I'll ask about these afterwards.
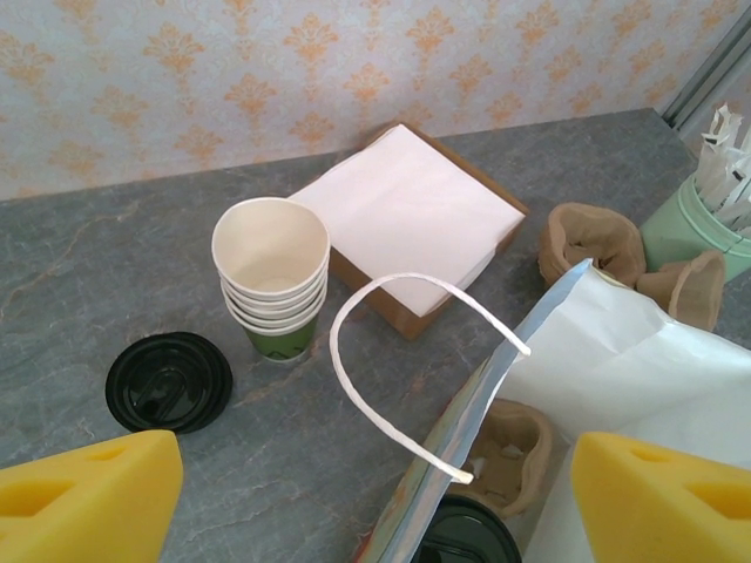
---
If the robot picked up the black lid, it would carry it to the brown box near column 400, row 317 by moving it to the right in the frame.
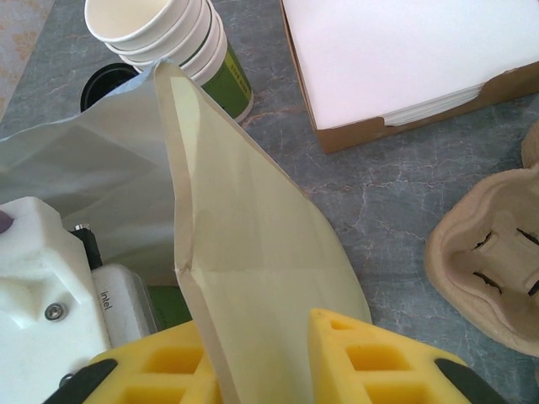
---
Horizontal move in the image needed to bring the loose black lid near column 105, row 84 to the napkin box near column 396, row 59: right.
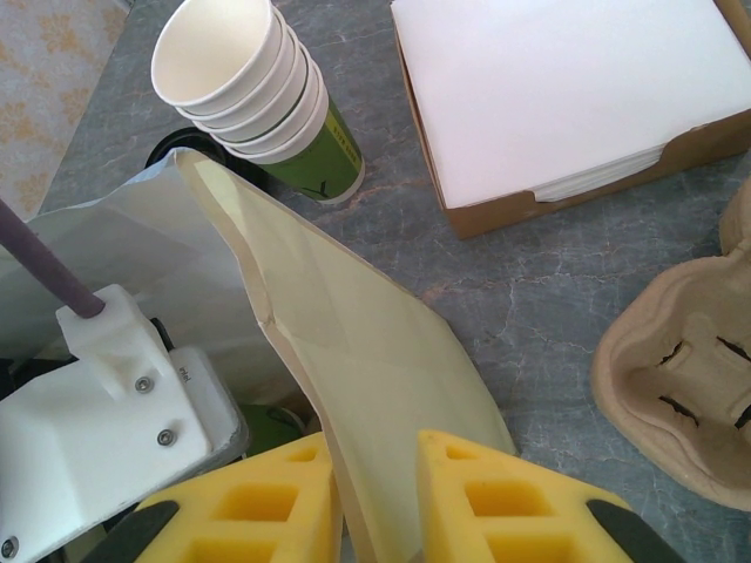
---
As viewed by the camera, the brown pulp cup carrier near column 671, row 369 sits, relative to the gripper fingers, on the right.
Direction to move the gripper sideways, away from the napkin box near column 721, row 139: left.
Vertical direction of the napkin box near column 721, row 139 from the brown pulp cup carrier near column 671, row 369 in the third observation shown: up
